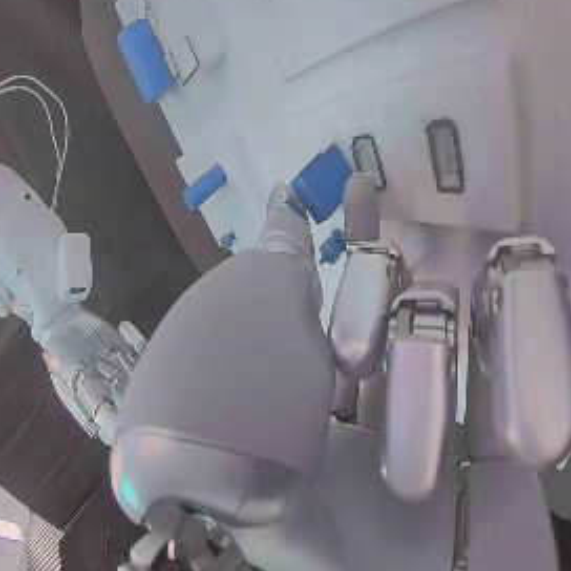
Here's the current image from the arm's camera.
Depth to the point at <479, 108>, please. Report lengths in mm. 68 millimeters
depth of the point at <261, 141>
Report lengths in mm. 179 millimeters
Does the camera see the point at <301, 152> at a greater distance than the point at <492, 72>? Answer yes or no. yes
